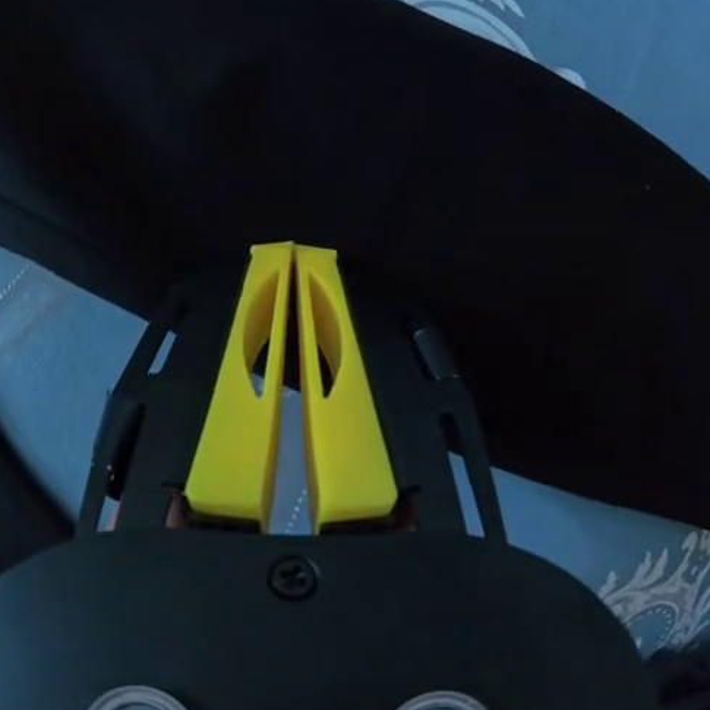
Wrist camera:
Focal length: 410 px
1. How much distance separates the camera from point (255, 135)?
[A] 17.1 cm [B] 9.2 cm
A
2. Depth of point (287, 106) from the viewer?
[A] 77.6 cm [B] 46.8 cm [C] 28.2 cm [D] 17.0 cm
D
3. Identify the one closer to the camera: point (649, 294) or point (214, 603).
[A] point (214, 603) [B] point (649, 294)
A
4. Distance between point (255, 135) and point (287, 106) please
Measure in cm.
2.2 cm.
5. Point (215, 242) and point (649, 294): distance?
[A] 16.0 cm [B] 22.5 cm [C] 31.8 cm [D] 44.9 cm
B
